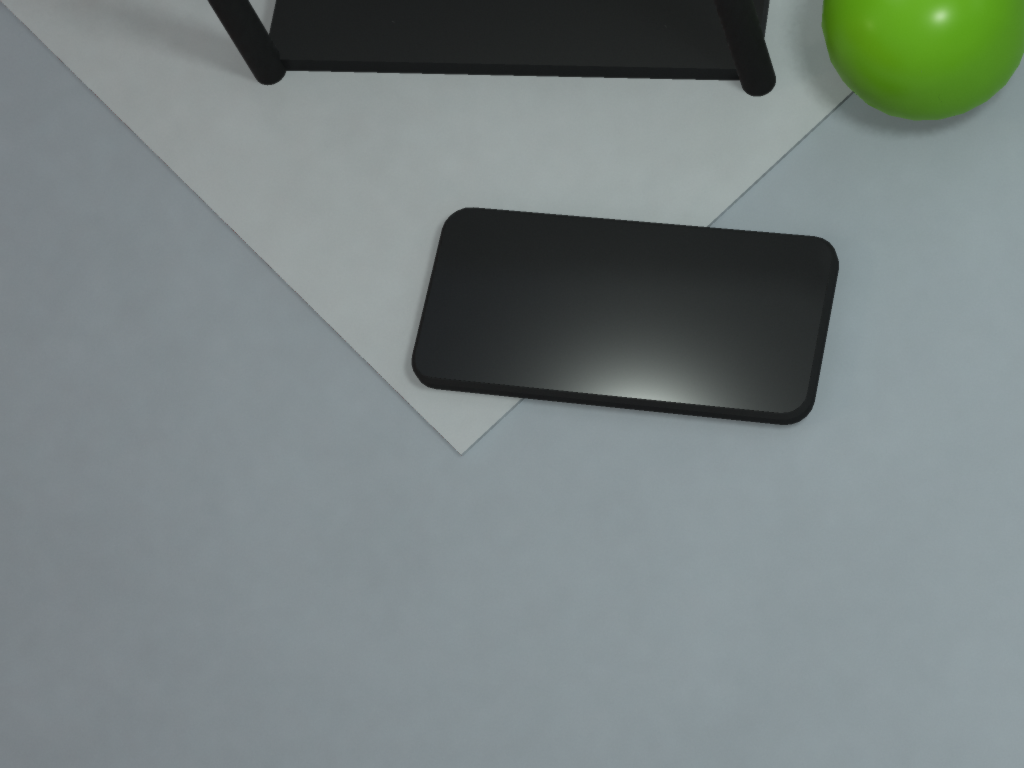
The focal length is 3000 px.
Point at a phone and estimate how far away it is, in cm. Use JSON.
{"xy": [627, 314], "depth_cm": 113.3}
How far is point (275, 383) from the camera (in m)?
1.168
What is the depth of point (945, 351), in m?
1.108
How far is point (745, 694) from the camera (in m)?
1.072
